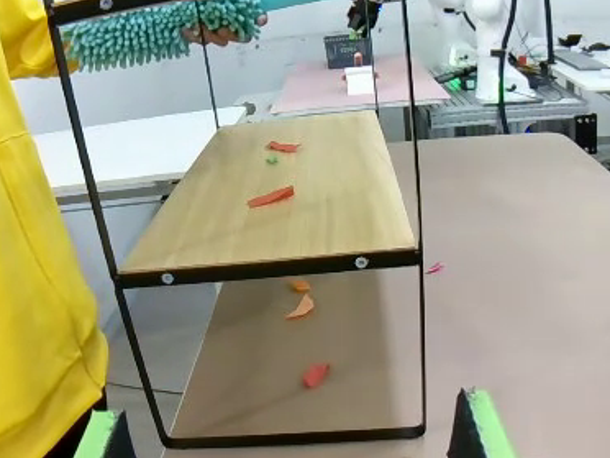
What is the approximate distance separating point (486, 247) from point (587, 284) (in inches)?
5.56

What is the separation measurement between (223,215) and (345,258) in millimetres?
124

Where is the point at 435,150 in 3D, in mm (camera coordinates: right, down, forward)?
(243, -146, 1074)

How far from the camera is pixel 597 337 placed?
507 millimetres

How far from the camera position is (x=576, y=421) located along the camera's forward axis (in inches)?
16.37

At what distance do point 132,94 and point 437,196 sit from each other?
2413mm

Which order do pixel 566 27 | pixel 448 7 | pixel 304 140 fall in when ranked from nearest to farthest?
pixel 304 140
pixel 448 7
pixel 566 27

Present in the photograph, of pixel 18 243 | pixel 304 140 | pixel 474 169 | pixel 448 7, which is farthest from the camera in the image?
pixel 448 7

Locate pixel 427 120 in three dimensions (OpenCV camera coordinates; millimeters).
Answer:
(450, -397, 2117)

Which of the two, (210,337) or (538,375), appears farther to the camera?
(210,337)

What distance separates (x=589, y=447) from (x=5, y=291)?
1.734ft

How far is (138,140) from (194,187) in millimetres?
1026

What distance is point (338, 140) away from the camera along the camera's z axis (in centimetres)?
60.7

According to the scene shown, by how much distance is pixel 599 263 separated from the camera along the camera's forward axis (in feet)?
2.060

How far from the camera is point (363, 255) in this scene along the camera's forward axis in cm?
37.1

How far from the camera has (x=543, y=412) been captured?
0.430m

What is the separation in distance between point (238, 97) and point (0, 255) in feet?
10.272

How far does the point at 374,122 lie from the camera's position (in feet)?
2.155

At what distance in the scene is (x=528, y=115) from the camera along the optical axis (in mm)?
1916

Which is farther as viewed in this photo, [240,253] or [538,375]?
[538,375]

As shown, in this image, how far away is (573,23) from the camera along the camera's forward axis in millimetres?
3274

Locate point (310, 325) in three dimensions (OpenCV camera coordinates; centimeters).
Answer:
(0.6, 9.7, 58.7)
